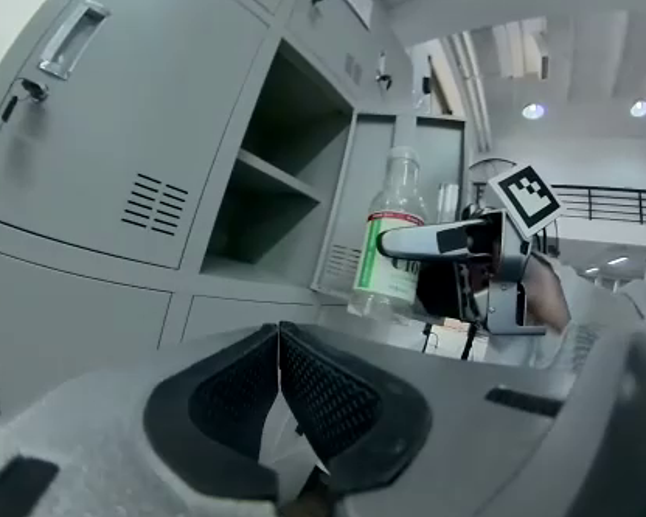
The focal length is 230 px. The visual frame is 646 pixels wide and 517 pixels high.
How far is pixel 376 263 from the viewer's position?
0.773 feet

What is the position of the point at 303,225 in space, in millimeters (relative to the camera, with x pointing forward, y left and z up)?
(552, 44, 76)

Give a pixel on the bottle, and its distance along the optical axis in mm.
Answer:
(390, 221), 237 mm

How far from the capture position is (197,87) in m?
0.217

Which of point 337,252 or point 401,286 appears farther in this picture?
point 337,252

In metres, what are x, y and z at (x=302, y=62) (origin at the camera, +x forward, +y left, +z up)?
(0.349, 0.023, 0.366)

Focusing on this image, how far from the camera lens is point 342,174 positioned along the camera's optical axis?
1.579 ft

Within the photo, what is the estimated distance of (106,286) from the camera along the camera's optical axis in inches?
7.78

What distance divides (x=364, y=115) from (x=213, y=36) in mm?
373

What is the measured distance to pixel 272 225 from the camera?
610 millimetres

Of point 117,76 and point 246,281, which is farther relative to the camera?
point 246,281

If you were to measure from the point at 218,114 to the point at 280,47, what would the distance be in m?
0.206

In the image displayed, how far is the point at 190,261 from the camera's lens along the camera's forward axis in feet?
0.896

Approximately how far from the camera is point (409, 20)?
3.561ft

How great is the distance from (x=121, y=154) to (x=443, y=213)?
518 mm

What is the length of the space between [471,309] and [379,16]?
863mm

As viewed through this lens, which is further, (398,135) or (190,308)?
(398,135)

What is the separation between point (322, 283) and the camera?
49.1 centimetres
